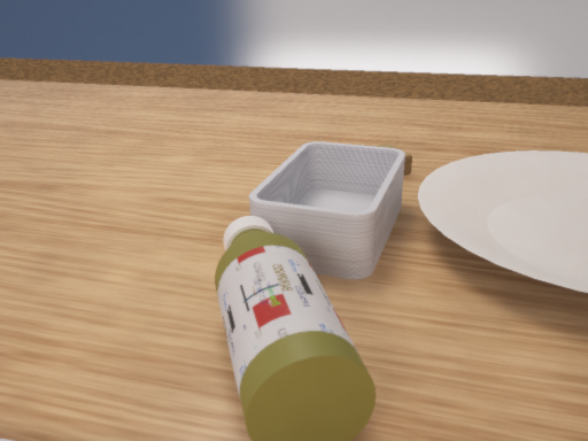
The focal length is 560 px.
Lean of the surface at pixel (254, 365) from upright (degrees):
39
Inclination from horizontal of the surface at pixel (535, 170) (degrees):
27
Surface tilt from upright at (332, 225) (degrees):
0
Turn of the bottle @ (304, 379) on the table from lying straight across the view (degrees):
76
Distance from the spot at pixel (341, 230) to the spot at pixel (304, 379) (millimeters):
137
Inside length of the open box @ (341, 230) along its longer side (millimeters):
117
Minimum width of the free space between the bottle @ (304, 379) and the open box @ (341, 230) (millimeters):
6
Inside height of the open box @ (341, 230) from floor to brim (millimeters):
38
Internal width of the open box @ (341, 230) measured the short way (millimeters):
71
